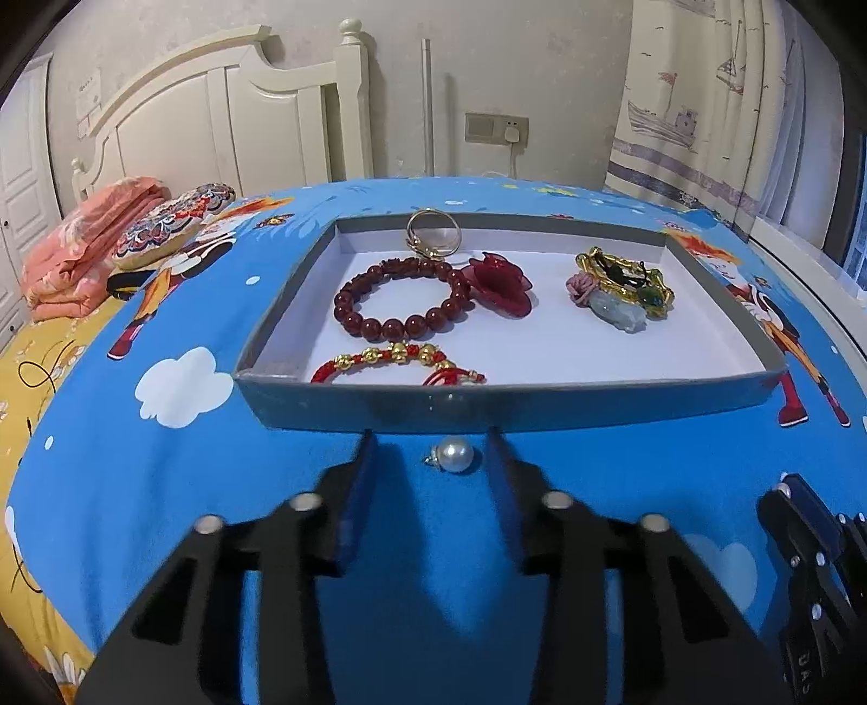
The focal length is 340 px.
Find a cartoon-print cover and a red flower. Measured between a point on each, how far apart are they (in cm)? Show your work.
Cartoon-print cover: at (432, 598), depth ≈ 8.8 cm
Red flower: at (498, 282), depth ≈ 18.4 cm
Offset in the image plane ≈ 12.6 cm
Depth offset = 18.4 - 8.8 = 9.6 cm
Distance = sqrt(offset in the image plane^2 + depth offset^2) = sqrt(12.6^2 + 9.6^2) = 15.8 cm
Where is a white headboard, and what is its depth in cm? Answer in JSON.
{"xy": [212, 111], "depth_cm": 65.5}
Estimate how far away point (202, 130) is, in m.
0.695
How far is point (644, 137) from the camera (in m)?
0.475
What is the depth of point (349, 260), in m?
0.242
